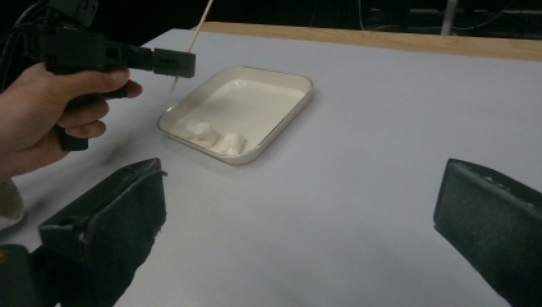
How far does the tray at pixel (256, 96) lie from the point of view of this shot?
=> about 0.359 m
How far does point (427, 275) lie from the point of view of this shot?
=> about 0.171 m
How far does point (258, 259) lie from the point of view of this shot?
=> about 0.202 m
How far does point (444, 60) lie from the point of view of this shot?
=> about 0.335 m
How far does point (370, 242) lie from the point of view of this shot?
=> about 0.194 m
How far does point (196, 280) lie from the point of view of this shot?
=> about 0.199 m
